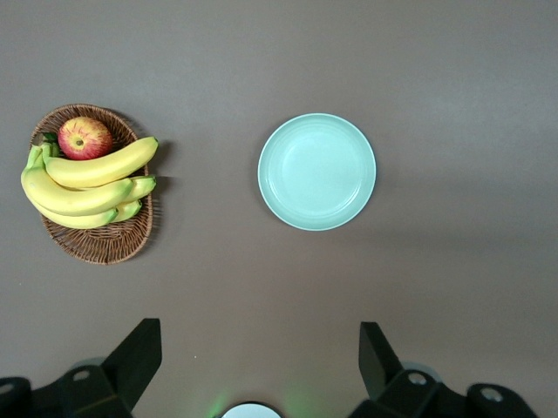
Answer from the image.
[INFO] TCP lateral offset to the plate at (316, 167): Right: 7.0 centimetres.
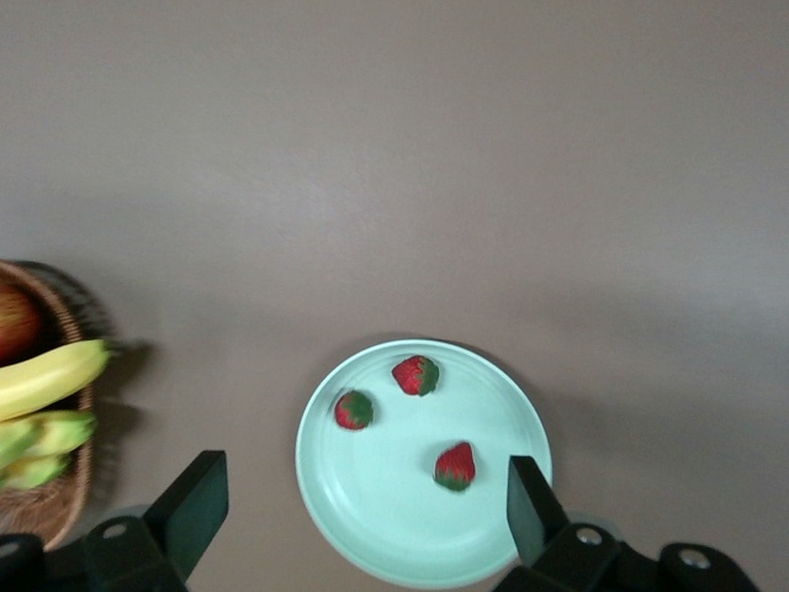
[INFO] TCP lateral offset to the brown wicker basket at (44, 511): Left: 32.2 centimetres.
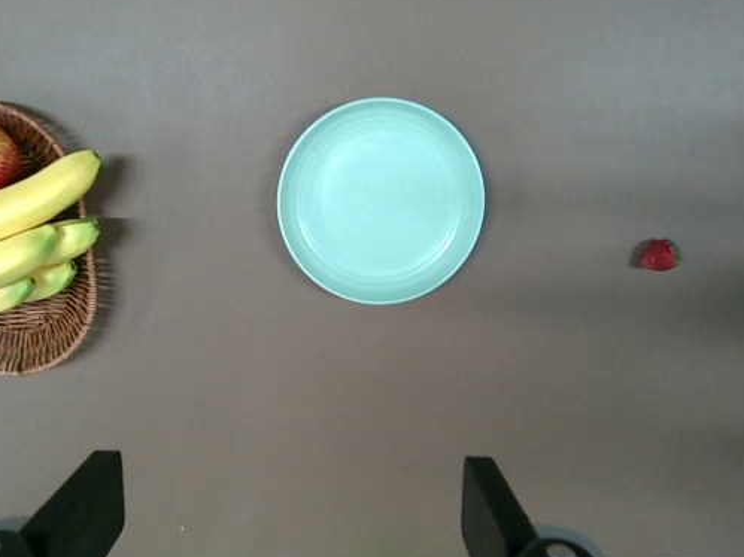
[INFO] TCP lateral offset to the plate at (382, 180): Right: 6.1 centimetres.
